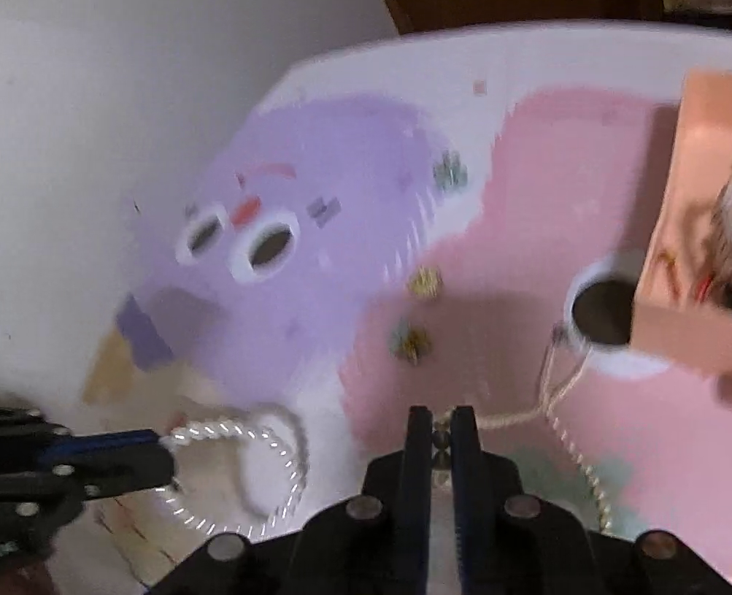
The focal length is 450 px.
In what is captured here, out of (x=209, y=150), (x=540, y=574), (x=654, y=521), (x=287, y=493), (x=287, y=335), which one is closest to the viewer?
(x=540, y=574)

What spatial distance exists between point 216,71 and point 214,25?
120mm

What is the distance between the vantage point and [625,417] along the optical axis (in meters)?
0.162

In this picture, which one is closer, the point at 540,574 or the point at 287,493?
the point at 540,574

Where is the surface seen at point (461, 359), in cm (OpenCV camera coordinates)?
(4.7, 3.1, 21.5)

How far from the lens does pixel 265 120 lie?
478 millimetres

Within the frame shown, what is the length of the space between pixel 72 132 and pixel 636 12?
4.913 ft

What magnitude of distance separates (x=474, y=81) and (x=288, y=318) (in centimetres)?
24.7

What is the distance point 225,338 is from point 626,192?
0.277 meters

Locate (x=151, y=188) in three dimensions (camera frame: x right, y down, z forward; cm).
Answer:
(-47.8, -23.4, 88.3)

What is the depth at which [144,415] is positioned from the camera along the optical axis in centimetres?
31.1

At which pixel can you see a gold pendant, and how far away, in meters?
[427,282], 0.249 meters

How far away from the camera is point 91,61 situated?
69.2 cm

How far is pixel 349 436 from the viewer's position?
0.222 meters

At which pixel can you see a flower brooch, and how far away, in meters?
(412, 344), 0.232 meters

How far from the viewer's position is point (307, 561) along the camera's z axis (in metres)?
0.064

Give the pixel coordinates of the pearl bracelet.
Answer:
(263, 475)

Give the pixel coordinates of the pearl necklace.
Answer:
[548, 407]

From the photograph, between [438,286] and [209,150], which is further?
[209,150]

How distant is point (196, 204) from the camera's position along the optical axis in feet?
1.454

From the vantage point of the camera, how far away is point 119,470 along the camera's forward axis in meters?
0.148
